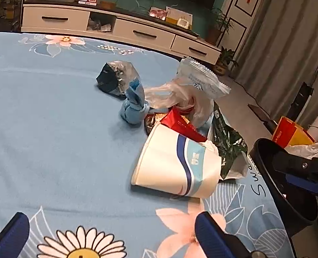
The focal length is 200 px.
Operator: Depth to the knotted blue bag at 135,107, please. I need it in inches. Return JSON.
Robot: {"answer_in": 9.9}
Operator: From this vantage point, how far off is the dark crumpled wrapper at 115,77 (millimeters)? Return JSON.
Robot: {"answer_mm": 304}
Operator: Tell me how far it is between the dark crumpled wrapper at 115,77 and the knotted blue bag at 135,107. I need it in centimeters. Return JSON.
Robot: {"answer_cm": 8.3}
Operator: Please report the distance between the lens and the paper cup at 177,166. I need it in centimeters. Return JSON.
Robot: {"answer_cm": 19.9}
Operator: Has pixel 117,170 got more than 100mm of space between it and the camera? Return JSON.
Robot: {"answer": true}
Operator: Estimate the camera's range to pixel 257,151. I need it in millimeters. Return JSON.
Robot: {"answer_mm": 360}
